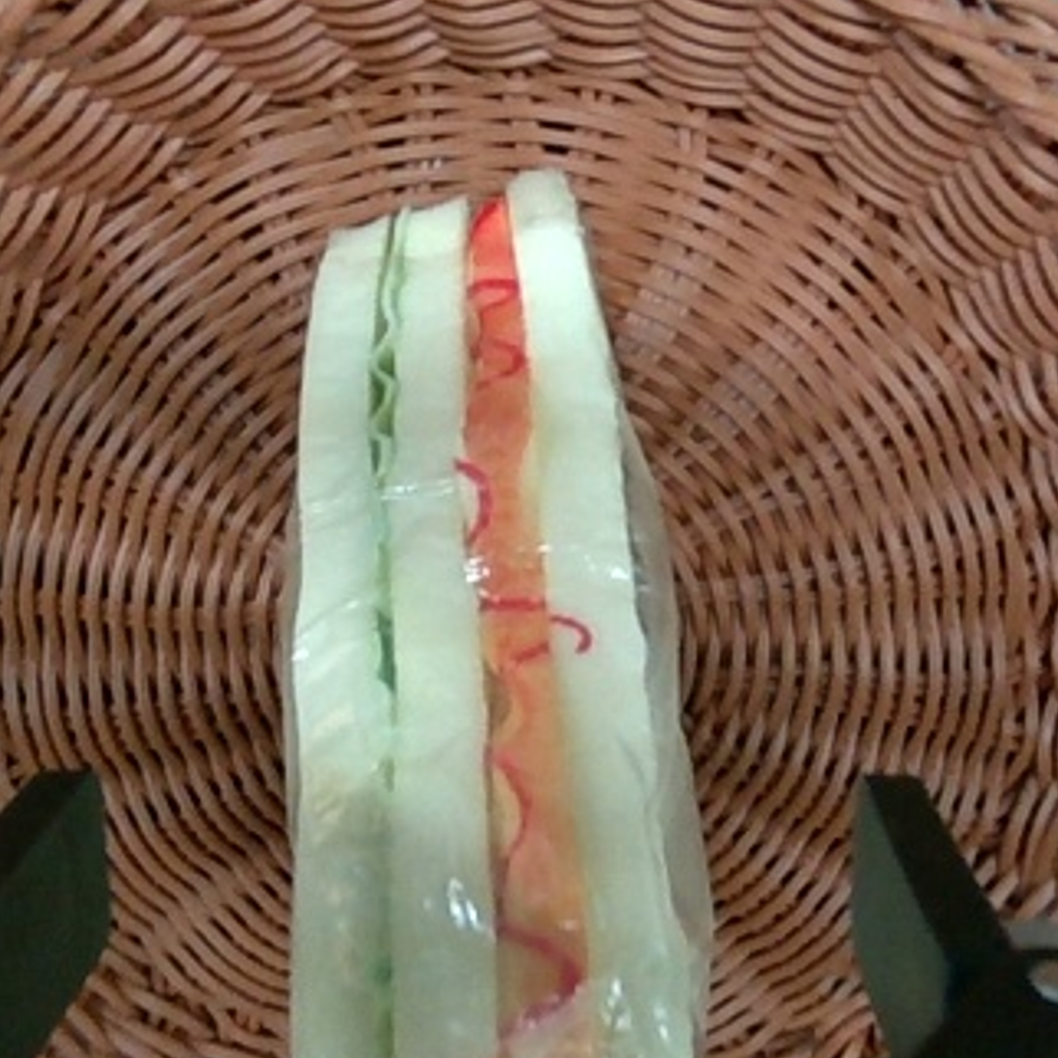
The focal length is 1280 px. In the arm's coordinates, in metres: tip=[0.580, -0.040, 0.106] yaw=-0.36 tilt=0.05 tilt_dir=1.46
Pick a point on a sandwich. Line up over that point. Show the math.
Sandwich: at (487, 704)
Spot straight below the gripper: (489, 796)
Gap right in the picture ≈ -0.001 m
Gap up in the picture ≈ 0.010 m
Picture right, in the arm's axes = (cos(yaw), sin(yaw)) = (cos(-0.36), sin(-0.36)) = (0.936, -0.352)
Picture up, in the arm's axes = (-sin(yaw), cos(yaw)) = (0.352, 0.936)
Move = gap right * picture right + gap up * picture up = -0.001 * (0.936, -0.352) + 0.010 * (0.352, 0.936) = (0.003, 0.010) m
Goal = tip + move = (0.580, -0.040) + (0.003, 0.010) = (0.583, -0.030) m
Distance to move = sqrt(0.003^2 + 0.010^2) = 0.010 m
Lined up to begin with (within 0.02 m)? 0.010 < 0.02, so yes
